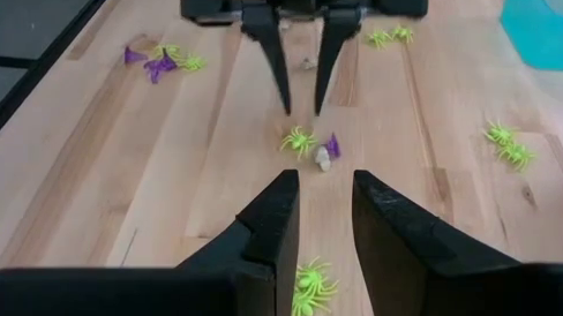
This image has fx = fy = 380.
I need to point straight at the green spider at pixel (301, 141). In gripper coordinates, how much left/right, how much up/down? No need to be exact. left 1 centimetre and down 7 centimetres
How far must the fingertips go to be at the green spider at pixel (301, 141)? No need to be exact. 21 centimetres
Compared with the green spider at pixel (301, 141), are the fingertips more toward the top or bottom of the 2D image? bottom
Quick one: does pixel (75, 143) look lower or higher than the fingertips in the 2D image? higher
